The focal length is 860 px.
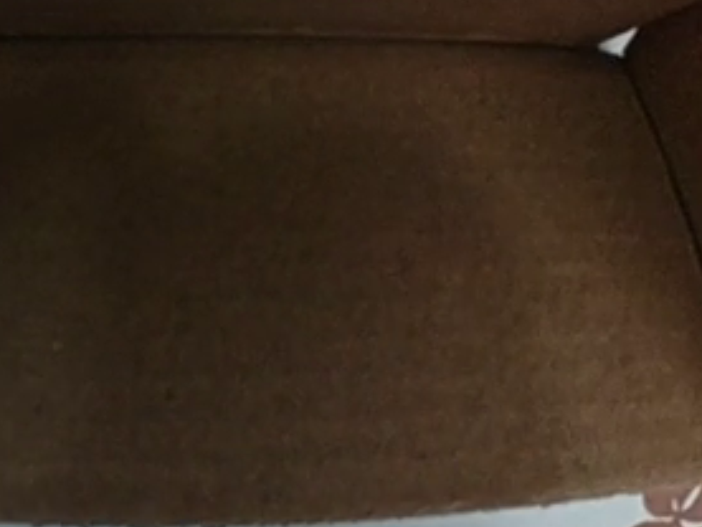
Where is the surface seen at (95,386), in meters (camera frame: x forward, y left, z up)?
(0.070, 0.021, -0.011)

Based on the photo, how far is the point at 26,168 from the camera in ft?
0.260

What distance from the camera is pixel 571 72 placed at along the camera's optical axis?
0.102 m

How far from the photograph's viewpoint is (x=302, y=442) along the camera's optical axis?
0.072 meters

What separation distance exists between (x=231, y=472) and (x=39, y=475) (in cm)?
1.6

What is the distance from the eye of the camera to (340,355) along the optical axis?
0.252 ft

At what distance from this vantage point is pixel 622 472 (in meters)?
0.078

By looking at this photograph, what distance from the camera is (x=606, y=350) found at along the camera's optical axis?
0.084m

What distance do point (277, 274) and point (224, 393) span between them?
0.50 inches

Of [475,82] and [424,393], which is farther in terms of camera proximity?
[475,82]

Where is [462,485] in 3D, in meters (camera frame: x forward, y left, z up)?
(0.073, -0.010, -0.019)

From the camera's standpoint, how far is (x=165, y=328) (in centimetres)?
7.4

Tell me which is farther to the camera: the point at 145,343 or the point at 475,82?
the point at 475,82

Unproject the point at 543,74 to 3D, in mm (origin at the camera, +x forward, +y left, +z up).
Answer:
(101, -24, 22)

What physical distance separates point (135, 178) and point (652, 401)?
2.18 inches

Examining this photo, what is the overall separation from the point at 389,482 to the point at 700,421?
34 mm

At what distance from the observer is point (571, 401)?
8.0 cm

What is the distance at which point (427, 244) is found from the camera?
8.5cm

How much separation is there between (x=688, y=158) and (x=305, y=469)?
2.19 inches
